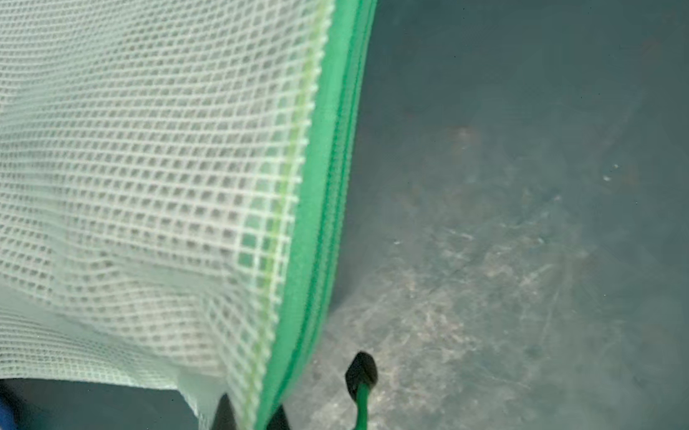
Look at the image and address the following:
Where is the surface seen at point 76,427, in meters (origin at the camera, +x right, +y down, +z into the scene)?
(-0.124, 0.093, 0.178)

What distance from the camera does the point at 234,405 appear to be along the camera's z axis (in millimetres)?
86

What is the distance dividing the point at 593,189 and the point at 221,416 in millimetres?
155

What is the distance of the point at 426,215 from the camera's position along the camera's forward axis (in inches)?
6.90

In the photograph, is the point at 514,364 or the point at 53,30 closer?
the point at 53,30

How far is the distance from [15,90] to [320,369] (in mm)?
163

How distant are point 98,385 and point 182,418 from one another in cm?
4.1

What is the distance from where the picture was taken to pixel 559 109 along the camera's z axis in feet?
0.568

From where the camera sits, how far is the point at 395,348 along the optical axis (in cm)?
18.1

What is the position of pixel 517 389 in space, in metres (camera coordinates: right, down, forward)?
(0.064, 0.063, 0.184)

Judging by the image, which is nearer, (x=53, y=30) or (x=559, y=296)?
(x=53, y=30)

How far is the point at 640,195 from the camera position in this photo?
0.178 m

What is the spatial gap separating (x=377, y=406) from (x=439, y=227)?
0.074m

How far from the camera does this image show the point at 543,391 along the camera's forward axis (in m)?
0.184

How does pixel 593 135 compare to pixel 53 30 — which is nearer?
pixel 53 30

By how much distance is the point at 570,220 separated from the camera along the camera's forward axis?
0.583ft

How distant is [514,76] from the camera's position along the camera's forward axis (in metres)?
0.171

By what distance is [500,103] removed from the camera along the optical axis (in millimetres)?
172

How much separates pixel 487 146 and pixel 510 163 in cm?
1.0

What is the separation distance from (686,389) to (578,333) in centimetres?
4.1

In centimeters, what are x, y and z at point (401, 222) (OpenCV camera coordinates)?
(2.1, 0.2, 17.5)
